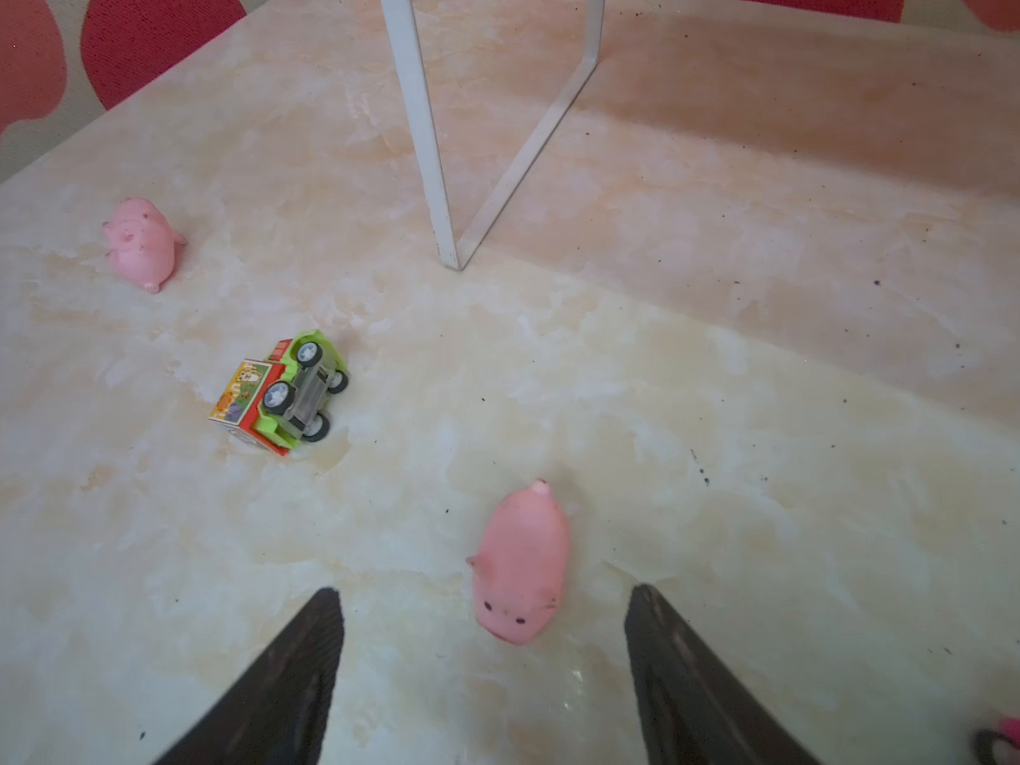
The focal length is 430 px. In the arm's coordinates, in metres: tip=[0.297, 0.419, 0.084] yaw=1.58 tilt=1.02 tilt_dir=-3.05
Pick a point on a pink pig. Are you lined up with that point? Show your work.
Pink pig: at (517, 561)
Going straight down, the gripper lands at: (502, 626)
Offset right in the image ≈ 0.006 m
Offset up in the image ≈ 0.018 m
Image right, in the arm's axes = (cos(yaw), sin(yaw)) = (cos(1.58), sin(1.58)) = (-0.009, 1.000)
Image up, in the arm's axes = (-sin(yaw), cos(yaw)) = (-1.000, -0.009)
Move = offset right * image right + offset up * image up = 0.006 * (-0.009, 1.000) + 0.018 * (-1.000, -0.009) = (-0.018, 0.006) m
Target = tip + move = (0.297, 0.419) + (-0.018, 0.006) = (0.279, 0.425) m
Length of the move = sqrt((-0.018)^2 + 0.006^2) = 0.019 m
Lined up (within 0.02 m)? 0.019 < 0.02, so yes
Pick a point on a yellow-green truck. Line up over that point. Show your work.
Yellow-green truck: at (289, 398)
Going straight down, the gripper lands at: (502, 626)
Offset right in the image ≈ -0.085 m
Offset up in the image ≈ 0.075 m
Image right, in the arm's axes = (cos(yaw), sin(yaw)) = (cos(1.58), sin(1.58)) = (-0.009, 1.000)
Image up, in the arm's axes = (-sin(yaw), cos(yaw)) = (-1.000, -0.009)
Move = offset right * image right + offset up * image up = -0.085 * (-0.009, 1.000) + 0.075 * (-1.000, -0.009) = (-0.074, -0.086) m
Target = tip + move = (0.297, 0.419) + (-0.074, -0.086) = (0.223, 0.333) m
Length of the move = sqrt((-0.074)^2 + (-0.086)^2) = 0.113 m
Lined up before moving (within 0.02 m)? 0.113 >= 0.02, so no
